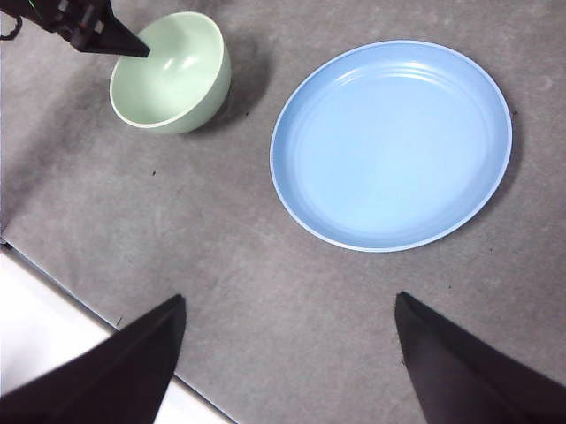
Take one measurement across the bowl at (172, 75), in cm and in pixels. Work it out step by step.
True size ≈ 13.0 cm
Edges: (112, 72), (231, 72)
Size in pixels = 231 − 112 = 119 px
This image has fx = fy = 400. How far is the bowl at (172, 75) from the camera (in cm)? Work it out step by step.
Depth = focal length × true size ÷ size in pixels = 400 × 13.0 ÷ 119 = 43.7 cm
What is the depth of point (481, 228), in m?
0.315
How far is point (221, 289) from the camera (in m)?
0.367
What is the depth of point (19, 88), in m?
0.570
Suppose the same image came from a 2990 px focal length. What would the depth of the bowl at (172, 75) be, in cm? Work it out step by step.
Depth = focal length × true size ÷ size in pixels = 2990 × 13.0 ÷ 119 = 326.6 cm
